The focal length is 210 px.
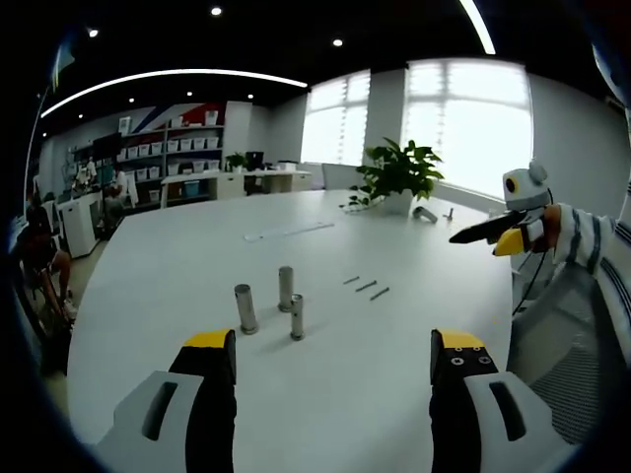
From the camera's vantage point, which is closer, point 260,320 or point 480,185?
point 260,320

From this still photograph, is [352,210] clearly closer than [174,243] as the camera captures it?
No

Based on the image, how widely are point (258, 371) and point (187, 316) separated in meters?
0.138

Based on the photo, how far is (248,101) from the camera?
14.502 ft

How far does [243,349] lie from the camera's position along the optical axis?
206 mm

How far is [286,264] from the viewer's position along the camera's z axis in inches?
16.08

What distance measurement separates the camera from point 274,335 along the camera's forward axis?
0.772ft

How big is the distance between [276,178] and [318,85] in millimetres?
2322

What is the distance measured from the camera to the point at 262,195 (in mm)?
1074

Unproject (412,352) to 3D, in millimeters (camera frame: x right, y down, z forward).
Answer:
(105, 141, 221)

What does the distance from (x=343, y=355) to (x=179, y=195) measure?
210.84 inches

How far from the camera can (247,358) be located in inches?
7.69

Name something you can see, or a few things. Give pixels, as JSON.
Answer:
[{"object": "striped sleeve", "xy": [591, 246]}]

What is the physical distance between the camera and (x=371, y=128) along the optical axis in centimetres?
278.5

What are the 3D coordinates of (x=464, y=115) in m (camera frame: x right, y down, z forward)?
(1.611, -1.493, 1.760)

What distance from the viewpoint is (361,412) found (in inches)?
5.79

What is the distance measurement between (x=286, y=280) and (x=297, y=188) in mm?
3239

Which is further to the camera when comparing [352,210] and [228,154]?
[228,154]
